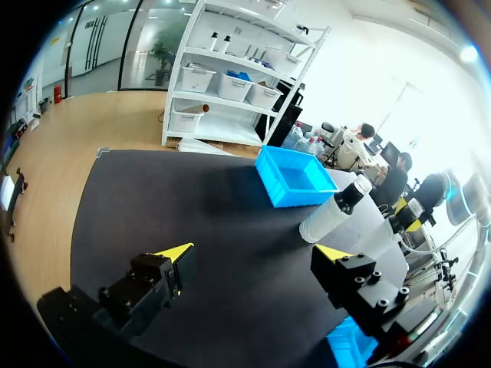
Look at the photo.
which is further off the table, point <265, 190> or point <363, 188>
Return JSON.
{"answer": "point <363, 188>"}

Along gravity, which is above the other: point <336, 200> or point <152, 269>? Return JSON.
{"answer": "point <152, 269>"}

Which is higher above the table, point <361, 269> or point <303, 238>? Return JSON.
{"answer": "point <361, 269>"}

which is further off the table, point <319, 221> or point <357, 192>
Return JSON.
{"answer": "point <357, 192>"}

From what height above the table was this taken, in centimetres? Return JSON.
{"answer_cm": 27.7}

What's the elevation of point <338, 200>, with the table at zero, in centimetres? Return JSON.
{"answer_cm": 13.2}

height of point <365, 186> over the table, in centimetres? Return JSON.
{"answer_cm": 19.1}

